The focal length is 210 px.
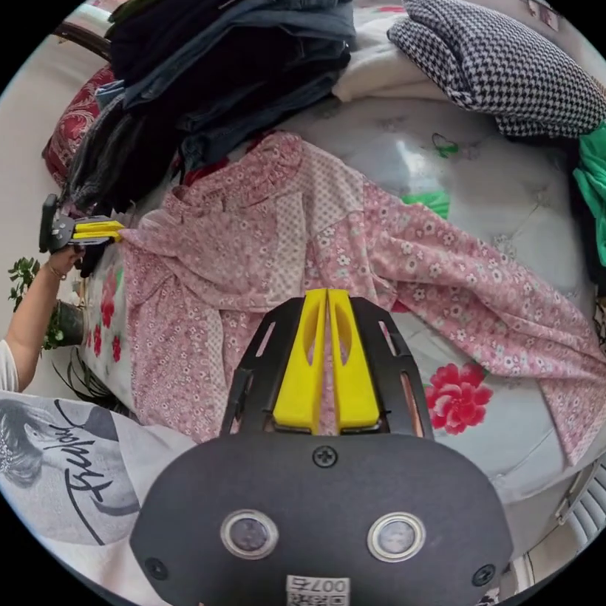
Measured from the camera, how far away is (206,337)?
335 millimetres

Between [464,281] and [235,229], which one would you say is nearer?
[464,281]

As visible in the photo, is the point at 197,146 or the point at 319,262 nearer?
the point at 319,262

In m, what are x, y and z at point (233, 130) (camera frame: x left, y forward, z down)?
(0.161, 0.345, -0.373)

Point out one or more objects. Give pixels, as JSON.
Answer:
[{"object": "black-and-white houndstooth cushion", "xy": [501, 60]}]

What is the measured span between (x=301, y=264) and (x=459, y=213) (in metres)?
0.220

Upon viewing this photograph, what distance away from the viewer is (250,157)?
0.324 m

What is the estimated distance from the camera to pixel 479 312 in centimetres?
18.3

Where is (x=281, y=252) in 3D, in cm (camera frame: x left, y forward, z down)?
(3.1, 28.4, -7.1)

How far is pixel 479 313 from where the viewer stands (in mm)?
182

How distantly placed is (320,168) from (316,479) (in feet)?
1.036

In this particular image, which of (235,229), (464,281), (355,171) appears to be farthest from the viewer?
(235,229)

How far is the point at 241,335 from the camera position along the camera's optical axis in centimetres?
30.7

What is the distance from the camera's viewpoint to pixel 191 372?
0.345 meters

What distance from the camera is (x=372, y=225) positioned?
23.3 centimetres

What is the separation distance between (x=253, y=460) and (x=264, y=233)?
0.302 meters

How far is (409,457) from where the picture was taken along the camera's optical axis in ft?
0.135

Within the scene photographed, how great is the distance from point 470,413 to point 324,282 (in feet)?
0.800
